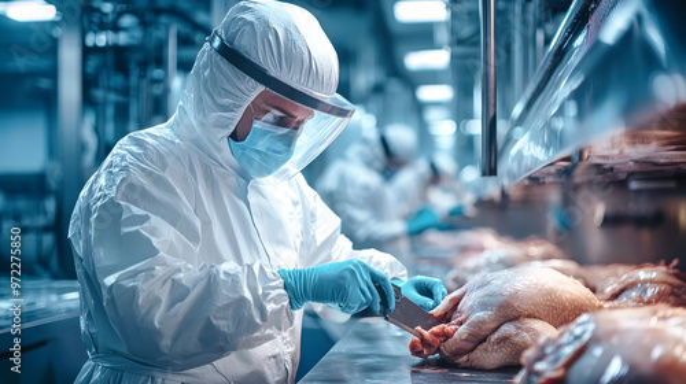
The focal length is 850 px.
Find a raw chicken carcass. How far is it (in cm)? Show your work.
Pixel: (502, 316)
Endpoints: (410, 349), (585, 287)
Size in the image = sqrt((585 - 410)**2 + (349 - 287)**2) = 186 px
Physical size ~ 32.7 cm
Distance = focal length * physical size / size in the image = 850 * 32.7 / 186 = 149.4 cm
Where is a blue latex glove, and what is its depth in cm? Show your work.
Pixel: (339, 287)
Endpoints: (284, 281), (393, 292)
Size in the image = sqrt((393 - 284)**2 + (292 - 281)**2) = 110 px
Physical size ~ 18.8 cm
Distance = focal length * physical size / size in the image = 850 * 18.8 / 110 = 145.3 cm
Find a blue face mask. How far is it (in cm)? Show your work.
Pixel: (264, 148)
Endpoints: (238, 161), (298, 133)
Size in the image = sqrt((298 - 238)**2 + (161 - 133)**2) = 66 px
Physical size ~ 12.9 cm
Distance = focal length * physical size / size in the image = 850 * 12.9 / 66 = 166.1 cm
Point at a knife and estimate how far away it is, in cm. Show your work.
Pixel: (406, 313)
Endpoints: (376, 287), (430, 328)
Size in the image = sqrt((430 - 376)**2 + (328 - 287)**2) = 68 px
Physical size ~ 12.4 cm
Distance = focal length * physical size / size in the image = 850 * 12.4 / 68 = 155.0 cm
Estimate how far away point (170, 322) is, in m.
1.356
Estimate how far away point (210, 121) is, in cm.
159.6
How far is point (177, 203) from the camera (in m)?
1.487
